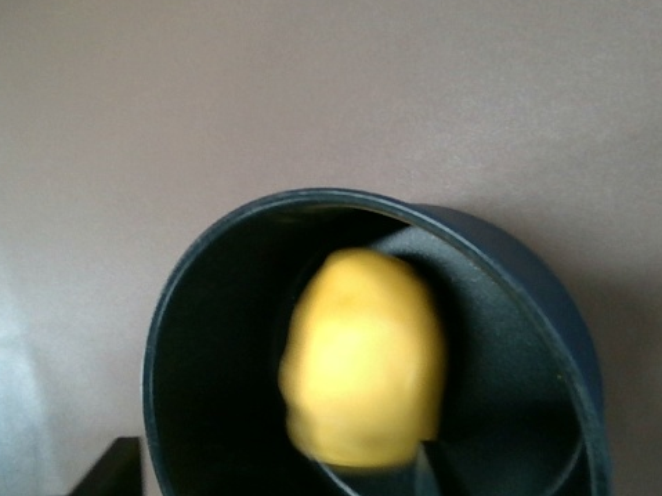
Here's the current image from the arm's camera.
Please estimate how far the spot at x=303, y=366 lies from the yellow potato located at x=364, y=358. 2.7 centimeters
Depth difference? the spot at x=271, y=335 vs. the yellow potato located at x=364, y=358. 6.9 centimeters
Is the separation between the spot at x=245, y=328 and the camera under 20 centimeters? No
